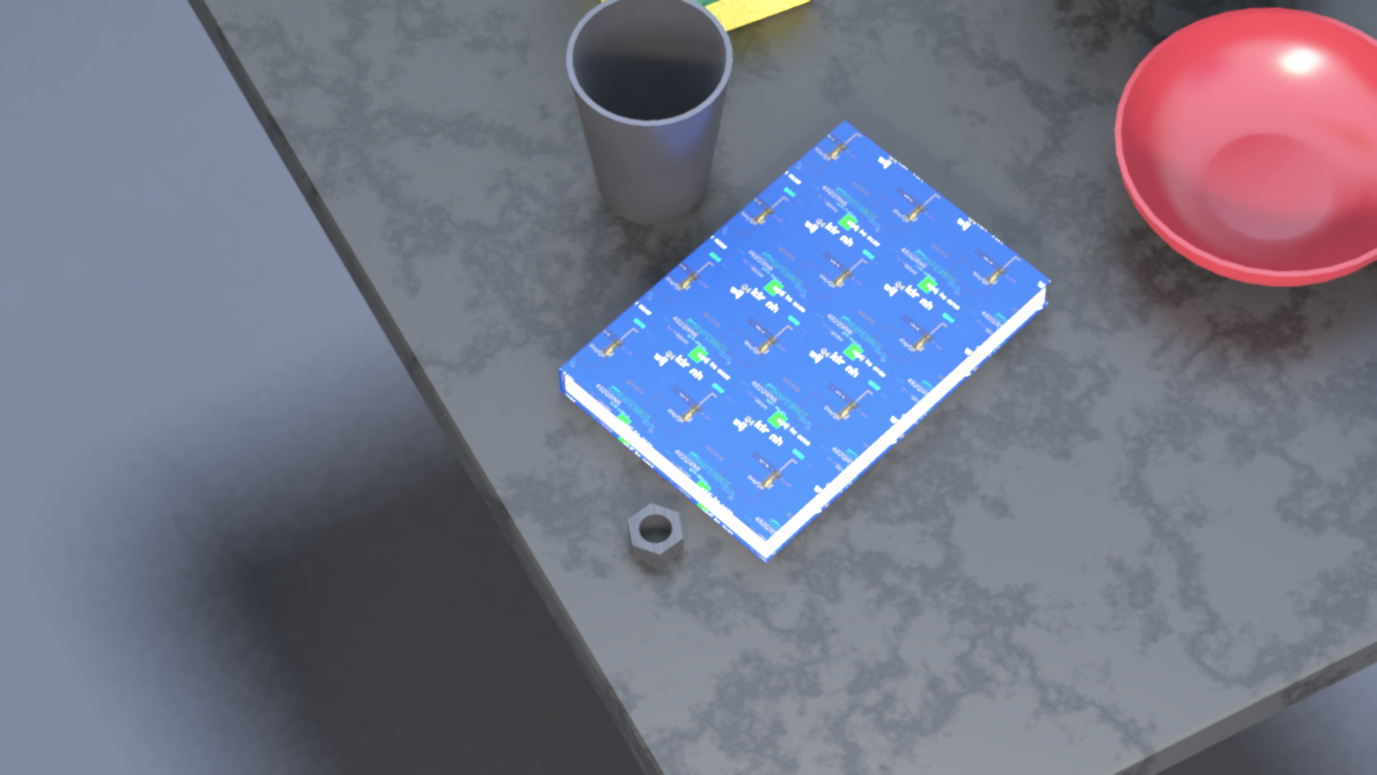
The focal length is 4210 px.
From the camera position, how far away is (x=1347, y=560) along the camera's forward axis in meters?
2.094

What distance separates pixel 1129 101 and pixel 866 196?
14.6 cm

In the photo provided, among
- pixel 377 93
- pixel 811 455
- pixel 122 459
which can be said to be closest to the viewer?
pixel 811 455

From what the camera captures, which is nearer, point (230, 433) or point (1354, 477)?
point (1354, 477)

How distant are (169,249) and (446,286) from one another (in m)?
0.970

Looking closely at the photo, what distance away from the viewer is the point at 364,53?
2260 millimetres

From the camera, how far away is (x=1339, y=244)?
2182 millimetres

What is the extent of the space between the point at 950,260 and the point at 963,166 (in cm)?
7.7

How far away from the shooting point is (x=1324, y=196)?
7.223ft

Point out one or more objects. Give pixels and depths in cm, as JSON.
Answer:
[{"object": "book", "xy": [804, 339], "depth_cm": 213.8}, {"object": "bowl", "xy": [1257, 146], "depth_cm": 221.8}]

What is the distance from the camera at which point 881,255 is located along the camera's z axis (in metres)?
2.164

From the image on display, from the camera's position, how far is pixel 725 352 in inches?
84.03

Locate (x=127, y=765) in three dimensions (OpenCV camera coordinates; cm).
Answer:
(-38.6, 26.0, 289.7)

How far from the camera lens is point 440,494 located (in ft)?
9.861

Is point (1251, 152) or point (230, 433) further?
point (230, 433)

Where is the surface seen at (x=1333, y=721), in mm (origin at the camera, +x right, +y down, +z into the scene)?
(445, 230, 2906)

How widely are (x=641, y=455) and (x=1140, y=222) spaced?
0.295 meters

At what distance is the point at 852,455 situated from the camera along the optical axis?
2102 millimetres
